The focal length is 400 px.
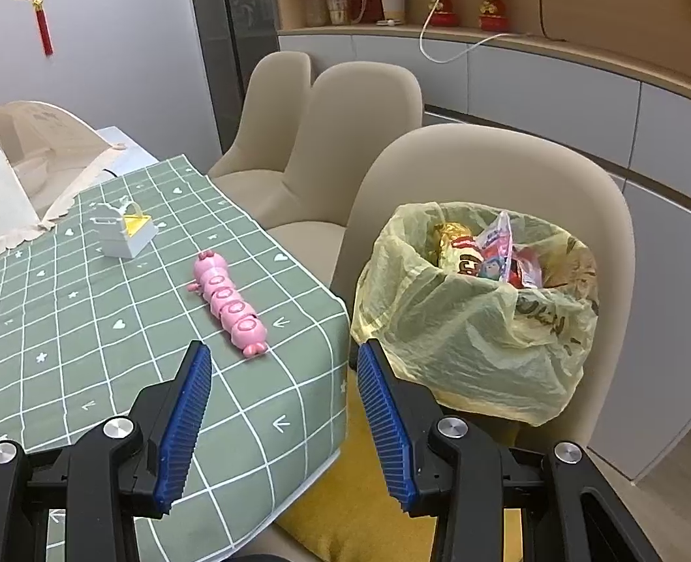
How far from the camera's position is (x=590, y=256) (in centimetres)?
34.8

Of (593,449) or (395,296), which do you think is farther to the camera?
(593,449)

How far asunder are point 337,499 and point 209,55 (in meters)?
2.114

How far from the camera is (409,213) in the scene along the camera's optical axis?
427 mm

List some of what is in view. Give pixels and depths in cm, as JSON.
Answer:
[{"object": "yellow bag", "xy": [477, 309], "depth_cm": 29.4}, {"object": "green checked tablecloth", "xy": [74, 335], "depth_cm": 36.2}, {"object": "small white box", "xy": [125, 230], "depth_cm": 45.4}, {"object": "pink caterpillar toy", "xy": [231, 305], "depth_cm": 35.9}, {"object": "yellow cushion", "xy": [367, 530], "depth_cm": 42.7}]

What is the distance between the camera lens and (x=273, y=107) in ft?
4.293

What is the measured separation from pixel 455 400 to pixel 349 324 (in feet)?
0.434

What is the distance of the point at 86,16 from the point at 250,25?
0.918 m

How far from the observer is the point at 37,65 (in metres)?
1.346

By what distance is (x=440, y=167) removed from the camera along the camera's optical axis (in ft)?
1.588

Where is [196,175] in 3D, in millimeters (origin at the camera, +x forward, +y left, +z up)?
(682, 270, 193)

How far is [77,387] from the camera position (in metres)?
0.309

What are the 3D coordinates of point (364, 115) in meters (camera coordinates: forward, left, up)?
(0.934, -0.055, 0.402)

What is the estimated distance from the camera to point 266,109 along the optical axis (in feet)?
4.400

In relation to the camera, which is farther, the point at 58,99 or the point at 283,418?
the point at 58,99

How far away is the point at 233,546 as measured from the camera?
0.783 ft

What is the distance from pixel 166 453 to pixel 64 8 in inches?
88.62

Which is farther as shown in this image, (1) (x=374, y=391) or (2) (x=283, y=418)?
(2) (x=283, y=418)
